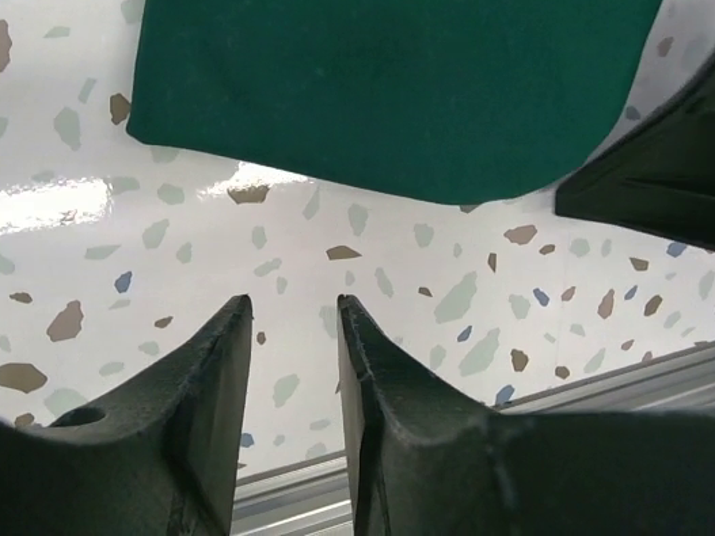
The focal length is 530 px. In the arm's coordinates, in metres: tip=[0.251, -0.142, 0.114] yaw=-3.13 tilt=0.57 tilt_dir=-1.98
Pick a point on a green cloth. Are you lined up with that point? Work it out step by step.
Green cloth: pixel (422, 41)
Where the gripper would land: (246, 196)
Offset right in the image ≈ 0.082 m
Offset up in the image ≈ 0.068 m
Image right, in the arm's axes = (cos(yaw), sin(yaw)) = (cos(-3.13), sin(-3.13)) = (-1.000, -0.012)
Image up, in the arm's axes = (-sin(yaw), cos(yaw)) = (0.012, -1.000)
Move = offset right × image right + offset up × image up = 0.082 × (-1.000, -0.012) + 0.068 × (0.012, -1.000) = (-0.081, -0.069) m
Goal = tip + move = (0.251, -0.142) + (-0.081, -0.069) = (0.170, -0.211) m
Length of the move = √((-0.081)² + (-0.069)²) = 0.106 m
Lined up (within 0.02 m)? 0.106 ≥ 0.02, so no
